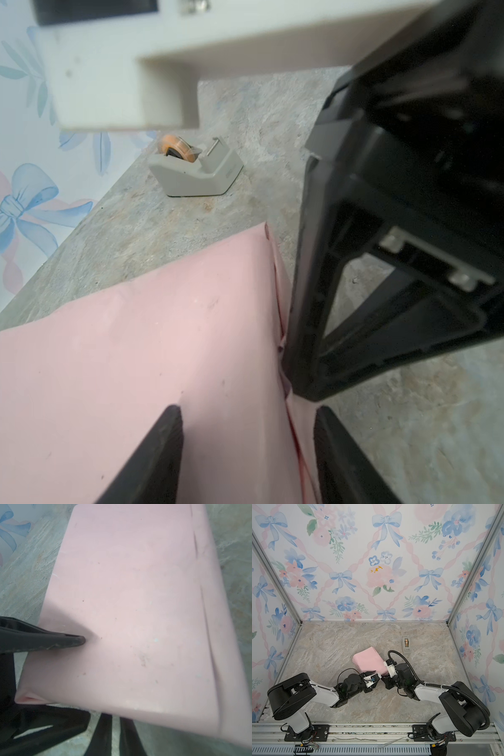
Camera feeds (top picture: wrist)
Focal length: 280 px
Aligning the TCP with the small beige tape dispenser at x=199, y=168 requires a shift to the left.
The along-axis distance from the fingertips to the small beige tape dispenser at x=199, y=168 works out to 0.27 meters.
